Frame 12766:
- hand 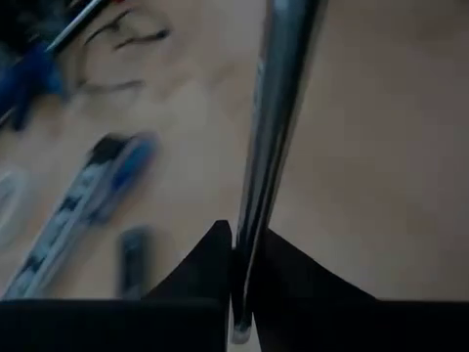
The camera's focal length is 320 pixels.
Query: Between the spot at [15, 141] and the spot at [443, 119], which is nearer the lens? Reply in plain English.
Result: Comparing the spot at [443, 119] with the spot at [15, 141], the nearer to the camera is the spot at [443, 119].
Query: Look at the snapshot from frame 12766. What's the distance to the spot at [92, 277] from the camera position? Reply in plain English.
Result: From where the picture was taken, the spot at [92, 277] is about 26.0 cm away.
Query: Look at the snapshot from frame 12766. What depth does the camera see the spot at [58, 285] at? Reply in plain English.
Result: The spot at [58, 285] sits 27.4 cm from the camera.
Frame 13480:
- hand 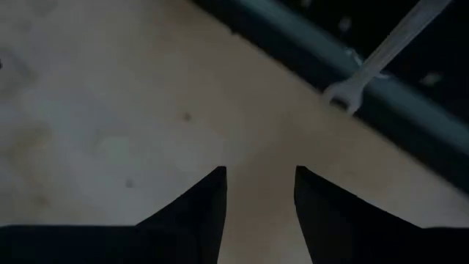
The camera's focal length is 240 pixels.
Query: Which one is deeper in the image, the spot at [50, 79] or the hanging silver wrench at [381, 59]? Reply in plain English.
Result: Of the pair the hanging silver wrench at [381, 59] and the spot at [50, 79], the one farther out is the spot at [50, 79].
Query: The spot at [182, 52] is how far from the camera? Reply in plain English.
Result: The depth of the spot at [182, 52] is 22.0 cm.
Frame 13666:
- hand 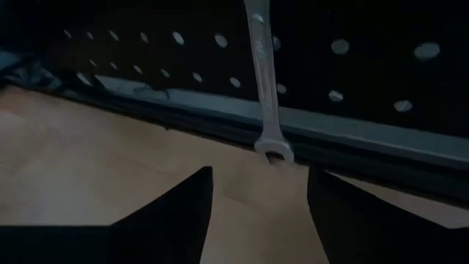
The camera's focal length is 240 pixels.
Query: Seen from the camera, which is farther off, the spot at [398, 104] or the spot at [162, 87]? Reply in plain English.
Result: Comparing the spot at [162, 87] and the spot at [398, 104], the more distant object is the spot at [162, 87].
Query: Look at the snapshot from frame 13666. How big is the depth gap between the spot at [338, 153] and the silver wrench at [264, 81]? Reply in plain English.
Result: Along the depth axis, the spot at [338, 153] lies beyond the silver wrench at [264, 81] by 2.8 cm.
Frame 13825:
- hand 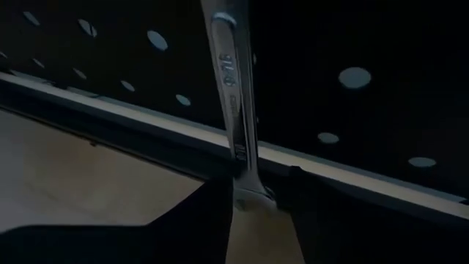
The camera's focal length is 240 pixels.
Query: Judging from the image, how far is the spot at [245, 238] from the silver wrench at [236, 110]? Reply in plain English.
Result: The silver wrench at [236, 110] lies at a distance from the spot at [245, 238] of about 8.6 cm.
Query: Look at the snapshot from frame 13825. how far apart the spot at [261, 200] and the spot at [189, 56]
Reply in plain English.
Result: The Euclidean distance from the spot at [261, 200] to the spot at [189, 56] measures 7.9 cm.
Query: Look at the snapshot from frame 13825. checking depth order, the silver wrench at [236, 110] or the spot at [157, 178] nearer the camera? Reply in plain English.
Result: Between the silver wrench at [236, 110] and the spot at [157, 178], the lens is nearest to the silver wrench at [236, 110].
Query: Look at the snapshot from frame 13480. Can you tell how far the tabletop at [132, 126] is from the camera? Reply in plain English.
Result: In camera coordinates, the tabletop at [132, 126] has a depth of 20.3 cm.
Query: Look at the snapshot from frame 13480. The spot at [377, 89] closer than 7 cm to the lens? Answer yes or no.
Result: No.
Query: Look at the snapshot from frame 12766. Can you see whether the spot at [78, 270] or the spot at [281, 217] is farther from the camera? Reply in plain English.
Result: In terms of distance to the camera, between the spot at [78, 270] and the spot at [281, 217] the larger belongs to the spot at [78, 270].
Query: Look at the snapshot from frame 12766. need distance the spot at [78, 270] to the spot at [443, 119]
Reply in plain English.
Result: distance from the spot at [78, 270] to the spot at [443, 119] is roughly 29.6 cm
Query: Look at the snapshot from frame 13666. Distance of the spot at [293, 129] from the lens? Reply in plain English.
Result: The spot at [293, 129] has a depth from the camera of 16.9 cm.
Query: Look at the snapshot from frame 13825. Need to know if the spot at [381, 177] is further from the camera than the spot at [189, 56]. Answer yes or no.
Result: Yes.
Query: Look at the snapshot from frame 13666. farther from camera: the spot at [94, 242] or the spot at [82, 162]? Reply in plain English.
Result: Comparing the spot at [82, 162] and the spot at [94, 242], the more distant object is the spot at [82, 162].
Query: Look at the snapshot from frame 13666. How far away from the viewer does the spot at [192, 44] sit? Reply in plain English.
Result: Relative to the camera, the spot at [192, 44] sits at a depth of 14.9 cm.
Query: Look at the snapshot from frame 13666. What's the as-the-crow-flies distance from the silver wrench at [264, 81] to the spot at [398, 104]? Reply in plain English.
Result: Taking depth into account, the silver wrench at [264, 81] and the spot at [398, 104] are 6.8 cm apart.
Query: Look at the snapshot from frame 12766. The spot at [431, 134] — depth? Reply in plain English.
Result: In camera coordinates, the spot at [431, 134] has a depth of 19.2 cm.
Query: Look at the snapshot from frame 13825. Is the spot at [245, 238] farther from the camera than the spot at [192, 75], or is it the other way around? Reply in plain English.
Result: When the spot at [245, 238] and the spot at [192, 75] are compared by camera distance, the farther is the spot at [245, 238].
